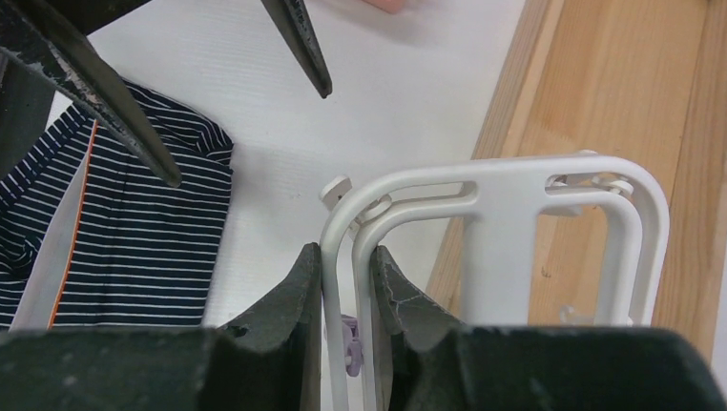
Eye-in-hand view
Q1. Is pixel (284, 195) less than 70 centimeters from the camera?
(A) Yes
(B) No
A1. A

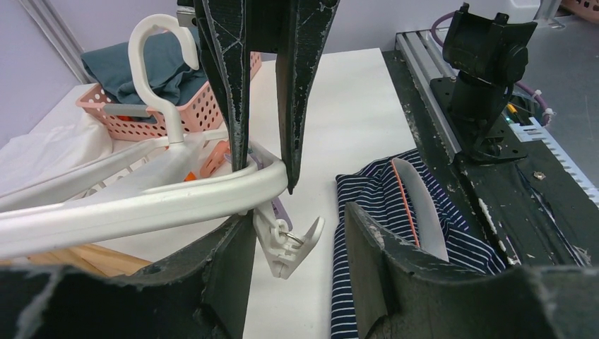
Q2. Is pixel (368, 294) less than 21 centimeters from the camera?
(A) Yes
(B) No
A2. A

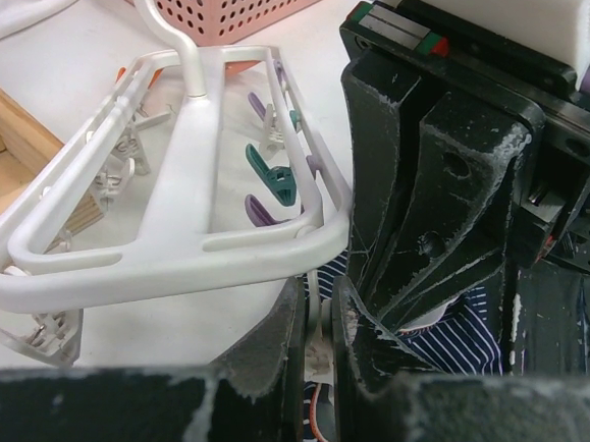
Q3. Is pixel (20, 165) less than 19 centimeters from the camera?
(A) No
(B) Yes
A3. A

